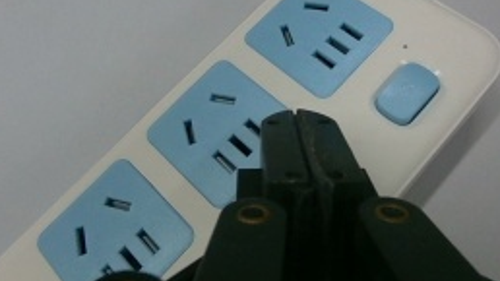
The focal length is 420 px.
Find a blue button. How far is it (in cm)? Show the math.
Pixel: (407, 92)
Edges: (390, 79), (423, 106)
Apparent span = sqrt((423 - 390)**2 + (106 - 79)**2) = 43 px
Real span ~ 1.2 cm
Depth = focal length * real span / apparent span = 420 * 1.2 / 43 = 11.7 cm
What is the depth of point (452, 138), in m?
0.143
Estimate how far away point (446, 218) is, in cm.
13.4
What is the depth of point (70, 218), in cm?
11.9
